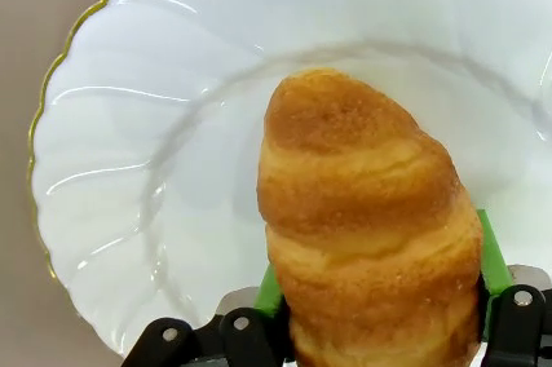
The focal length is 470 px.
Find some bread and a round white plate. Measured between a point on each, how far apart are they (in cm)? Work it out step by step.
Bread: at (360, 188), depth ≈ 10.1 cm
Round white plate: at (191, 57), depth ≈ 11.4 cm
Gap across the image ≈ 5.2 cm
Depth gap = 11.4 − 10.1 = 1.3 cm
Total distance = √(gap across the image² + depth gap²) = √(5.2² + 1.3²) = 5.4 cm
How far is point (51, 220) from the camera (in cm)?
13.2
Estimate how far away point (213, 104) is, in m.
0.122
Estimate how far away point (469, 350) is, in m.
0.110
